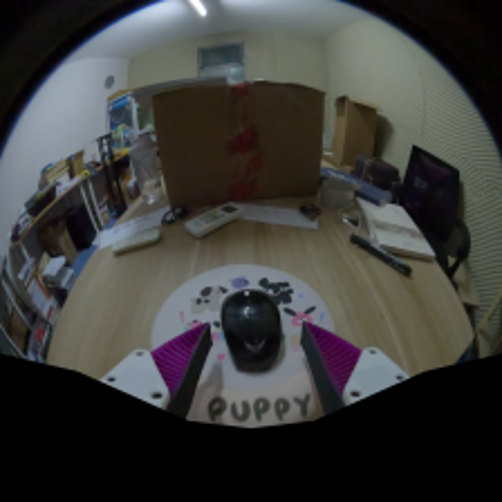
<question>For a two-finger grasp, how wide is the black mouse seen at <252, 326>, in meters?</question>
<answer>0.060 m, roughly.</answer>
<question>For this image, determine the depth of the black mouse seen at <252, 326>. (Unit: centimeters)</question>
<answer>Roughly 18.3 cm.</answer>
